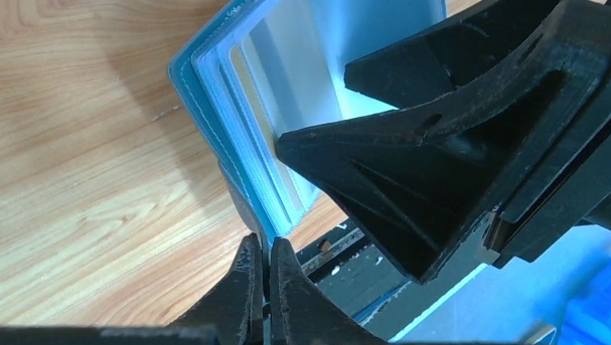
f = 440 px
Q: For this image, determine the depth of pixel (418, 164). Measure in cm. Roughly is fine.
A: about 14cm
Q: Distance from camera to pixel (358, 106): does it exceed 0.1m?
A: yes
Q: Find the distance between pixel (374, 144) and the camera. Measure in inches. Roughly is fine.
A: about 6in
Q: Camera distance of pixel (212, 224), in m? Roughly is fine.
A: about 0.22m
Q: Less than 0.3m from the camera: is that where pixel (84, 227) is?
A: yes
